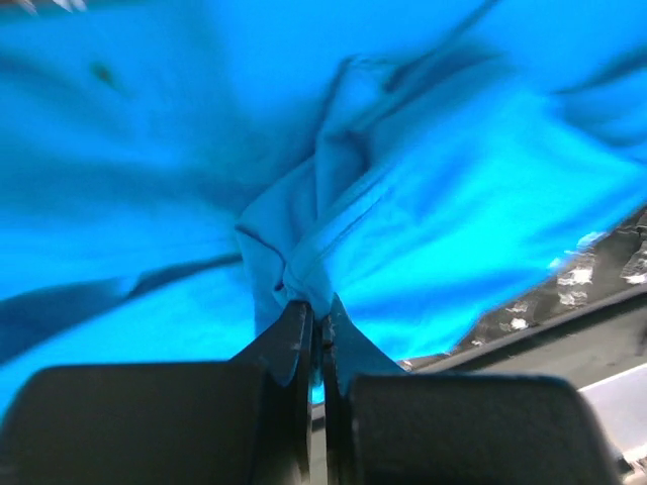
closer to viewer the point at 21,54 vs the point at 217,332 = The point at 21,54.
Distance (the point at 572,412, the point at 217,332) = 7.5 inches.
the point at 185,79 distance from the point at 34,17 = 1.6 inches.
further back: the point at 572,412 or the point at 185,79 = The point at 185,79.
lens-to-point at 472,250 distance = 7.6 inches.
